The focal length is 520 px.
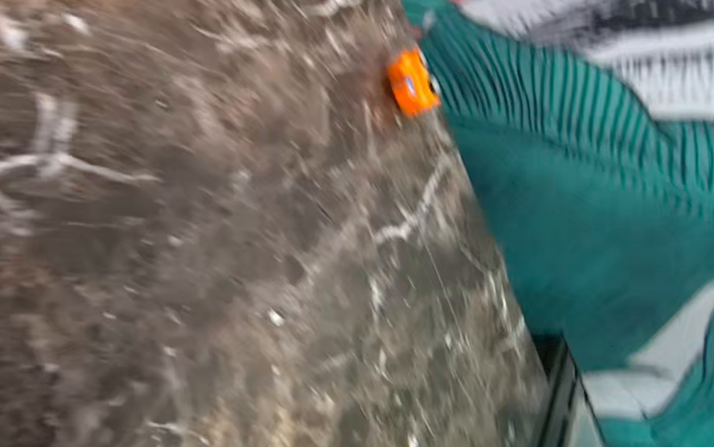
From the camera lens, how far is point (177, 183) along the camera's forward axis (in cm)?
22.9

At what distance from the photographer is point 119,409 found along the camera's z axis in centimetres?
18.1

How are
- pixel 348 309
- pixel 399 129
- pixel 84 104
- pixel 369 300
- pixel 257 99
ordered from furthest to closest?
pixel 399 129
pixel 369 300
pixel 348 309
pixel 257 99
pixel 84 104

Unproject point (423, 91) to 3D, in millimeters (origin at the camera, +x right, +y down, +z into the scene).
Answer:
(48, -98, 428)

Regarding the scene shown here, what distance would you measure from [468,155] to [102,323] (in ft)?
1.616

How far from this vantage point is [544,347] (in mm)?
622

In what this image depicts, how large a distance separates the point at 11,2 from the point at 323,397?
22.3 cm

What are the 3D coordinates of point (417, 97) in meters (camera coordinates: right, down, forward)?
(0.043, -0.094, 0.429)

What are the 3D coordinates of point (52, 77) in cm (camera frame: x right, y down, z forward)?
(-12.1, -5.4, 18.9)

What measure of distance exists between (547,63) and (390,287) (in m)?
0.312

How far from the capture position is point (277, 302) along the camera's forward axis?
0.265 m

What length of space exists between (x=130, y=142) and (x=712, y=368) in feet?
1.956

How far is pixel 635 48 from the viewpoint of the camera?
1.701ft

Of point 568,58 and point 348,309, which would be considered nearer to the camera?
point 348,309

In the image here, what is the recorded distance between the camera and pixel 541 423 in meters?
0.520

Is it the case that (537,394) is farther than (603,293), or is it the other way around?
(603,293)

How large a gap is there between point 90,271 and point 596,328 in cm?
56.4

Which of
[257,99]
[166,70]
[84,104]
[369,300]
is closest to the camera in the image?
[84,104]

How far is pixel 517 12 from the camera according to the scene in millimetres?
547

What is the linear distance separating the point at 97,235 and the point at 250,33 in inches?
6.33

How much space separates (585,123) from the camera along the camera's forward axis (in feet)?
1.823

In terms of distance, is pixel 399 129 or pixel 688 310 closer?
pixel 399 129

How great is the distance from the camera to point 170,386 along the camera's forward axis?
0.661 ft
